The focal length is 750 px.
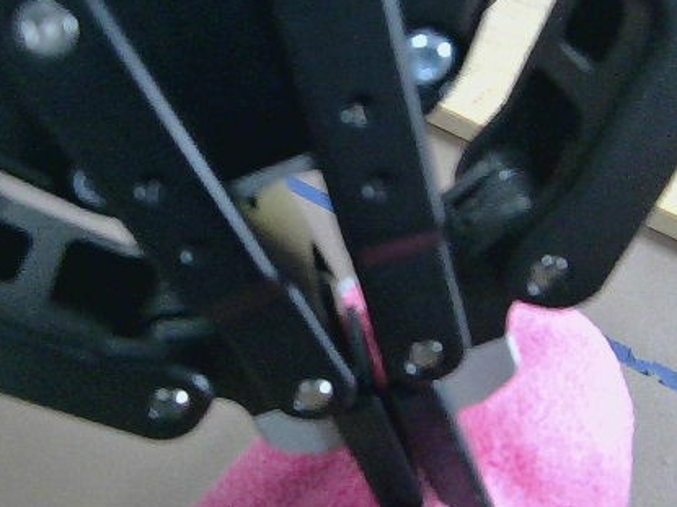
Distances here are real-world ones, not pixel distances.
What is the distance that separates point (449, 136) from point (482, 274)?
0.374m

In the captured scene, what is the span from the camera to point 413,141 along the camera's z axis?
0.084 metres

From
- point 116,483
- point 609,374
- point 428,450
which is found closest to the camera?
point 428,450

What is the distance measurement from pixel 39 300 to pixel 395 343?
0.164ft

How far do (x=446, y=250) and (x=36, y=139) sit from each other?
0.051 metres

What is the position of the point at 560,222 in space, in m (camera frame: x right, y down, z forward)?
(0.028, -0.004, 0.098)

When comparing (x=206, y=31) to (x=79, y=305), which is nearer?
(x=206, y=31)

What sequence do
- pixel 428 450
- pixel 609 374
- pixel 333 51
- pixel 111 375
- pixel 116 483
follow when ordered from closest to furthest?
1. pixel 333 51
2. pixel 111 375
3. pixel 428 450
4. pixel 609 374
5. pixel 116 483

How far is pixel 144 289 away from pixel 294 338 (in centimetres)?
2.7

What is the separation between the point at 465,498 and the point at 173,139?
0.294ft

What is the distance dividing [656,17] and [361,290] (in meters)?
0.048

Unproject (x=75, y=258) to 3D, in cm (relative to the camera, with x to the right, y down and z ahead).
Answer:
(-3.9, 0.1, 11.1)

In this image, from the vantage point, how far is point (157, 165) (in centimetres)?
8.2

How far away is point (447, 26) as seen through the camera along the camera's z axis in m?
0.080

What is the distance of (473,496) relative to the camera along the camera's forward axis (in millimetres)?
137

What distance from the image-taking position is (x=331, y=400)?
0.368ft

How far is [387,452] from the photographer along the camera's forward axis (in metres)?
0.126

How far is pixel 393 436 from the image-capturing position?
0.125m

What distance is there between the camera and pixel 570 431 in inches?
6.33

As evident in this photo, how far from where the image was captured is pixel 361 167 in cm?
8.6

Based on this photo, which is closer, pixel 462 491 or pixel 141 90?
pixel 141 90

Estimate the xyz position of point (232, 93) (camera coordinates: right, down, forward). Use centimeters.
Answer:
(-1.2, -1.8, 8.3)

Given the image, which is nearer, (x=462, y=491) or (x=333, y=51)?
(x=333, y=51)
